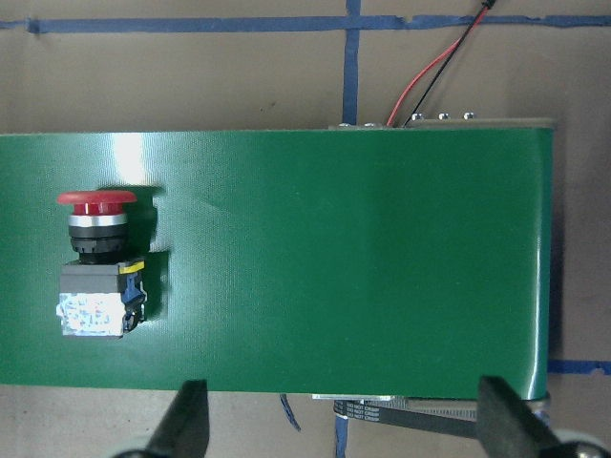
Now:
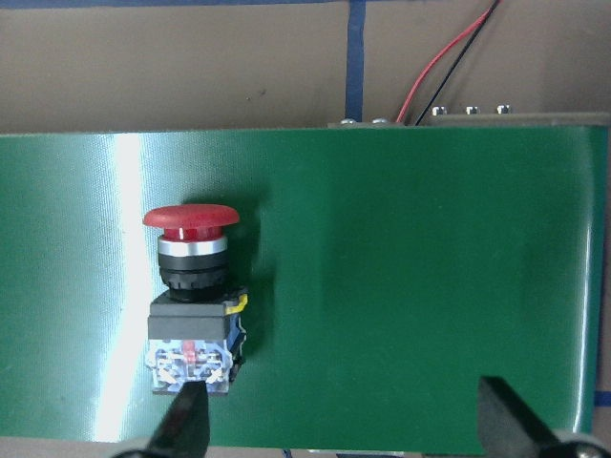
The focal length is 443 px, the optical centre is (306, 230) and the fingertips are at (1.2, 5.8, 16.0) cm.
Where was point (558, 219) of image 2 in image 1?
[512, 208]
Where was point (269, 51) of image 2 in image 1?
[278, 69]
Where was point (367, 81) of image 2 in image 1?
[360, 94]
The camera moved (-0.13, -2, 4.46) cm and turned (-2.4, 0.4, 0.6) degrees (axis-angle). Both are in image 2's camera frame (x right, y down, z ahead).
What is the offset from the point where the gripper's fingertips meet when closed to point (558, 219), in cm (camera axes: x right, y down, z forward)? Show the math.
In image 1: (512, 208)
Lens distortion: small
Without the rotation = (512, 208) rotated by (2.4, -0.4, -0.6) degrees = (509, 187)
Shift in x = 509 − 558 = -49 px
Pixels from centre = 509 − 306 = 203 px
Depth = (focal length × move right − pixels from centre × move ahead) / shift = (443 × (-0.13) − 203 × 4.46) / (-49) = (-57.59 − 905.38) / (-49) = -962.97 / (-49) = 19.7 cm
Right of the camera = (x − centre x) × depth / focal length = (558 − 306) × 19.7 / 443 = 11.2 cm
Down from the camera = (y − centre y) × depth / focal length = (219 − 230) × 19.7 / 443 = -0.5 cm
Offset = (right, down, depth) − fingertips = (11.2, -0.5, 19.7) − (1.2, 5.8, 16.0) = (10.0, -6.3, 3.7) cm
Between the fingers? no
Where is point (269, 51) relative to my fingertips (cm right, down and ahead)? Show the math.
In image 1: (278, 69)
Lens distortion: small
Without the rotation = (278, 69) rotated by (2.4, -0.4, -0.6) degrees = (273, 48)
Shift in x = 273 − 269 = 4 px, too small to triangulate
Estimated depth ≈ 26.5 cm
Right of the camera = (x − centre x) × depth / focal length = (269 − 306) × 26.5 / 443 = -2.2 cm
Down from the camera = (y − centre y) × depth / focal length = (51 − 230) × 26.5 / 443 = -10.7 cm
Offset = (right, down, depth) − fingertips = (-2.2, -10.7, 26.5) − (1.2, 5.8, 16.0) = (-3.4, -16.5, 10.5) cm
Between the fingers? no
